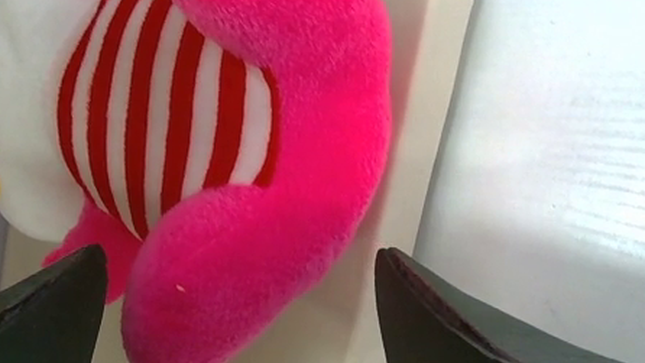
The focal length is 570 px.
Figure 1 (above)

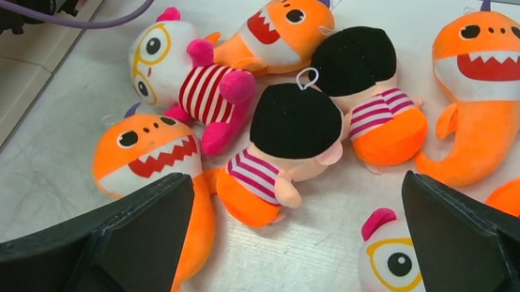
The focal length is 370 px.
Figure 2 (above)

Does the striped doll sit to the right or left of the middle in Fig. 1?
Left.
